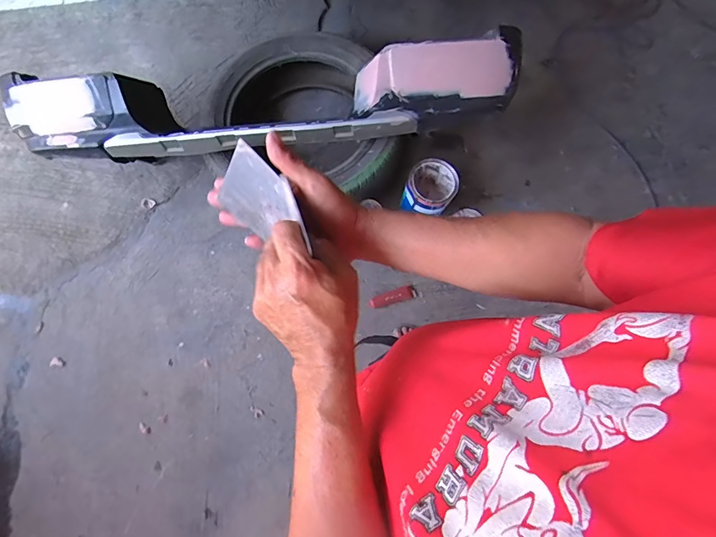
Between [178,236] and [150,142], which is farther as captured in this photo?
[178,236]

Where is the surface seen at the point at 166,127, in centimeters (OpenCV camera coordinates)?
(-75.0, -55.4, 157.4)

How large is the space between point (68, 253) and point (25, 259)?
0.835 feet

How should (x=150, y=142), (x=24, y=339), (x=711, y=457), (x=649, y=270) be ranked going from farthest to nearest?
(x=24, y=339) → (x=150, y=142) → (x=649, y=270) → (x=711, y=457)

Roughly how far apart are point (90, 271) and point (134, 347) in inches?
16.72

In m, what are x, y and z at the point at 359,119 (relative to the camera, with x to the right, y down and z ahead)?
(0.002, -0.505, 1.389)

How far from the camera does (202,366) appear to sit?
1616 millimetres

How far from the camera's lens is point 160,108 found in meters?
1.541

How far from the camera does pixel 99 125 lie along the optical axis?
1.388 m

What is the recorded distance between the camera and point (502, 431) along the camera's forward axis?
27.4 centimetres

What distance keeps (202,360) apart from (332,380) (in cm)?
141.8

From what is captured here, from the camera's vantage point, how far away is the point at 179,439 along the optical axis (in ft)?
4.897

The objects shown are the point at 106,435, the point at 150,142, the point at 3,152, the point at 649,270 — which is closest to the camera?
the point at 649,270

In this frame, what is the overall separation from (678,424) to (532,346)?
117mm

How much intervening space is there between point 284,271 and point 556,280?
25.9 centimetres

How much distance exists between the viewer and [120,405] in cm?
160.0

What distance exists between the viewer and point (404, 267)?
1.426ft

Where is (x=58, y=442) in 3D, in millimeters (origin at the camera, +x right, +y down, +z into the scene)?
(-1179, 683, 1611)

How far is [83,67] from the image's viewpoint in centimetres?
205.6

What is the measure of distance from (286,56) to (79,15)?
53.55 inches

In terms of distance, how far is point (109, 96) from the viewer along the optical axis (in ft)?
4.447

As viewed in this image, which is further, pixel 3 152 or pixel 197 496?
pixel 3 152

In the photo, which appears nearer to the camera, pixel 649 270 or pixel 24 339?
pixel 649 270
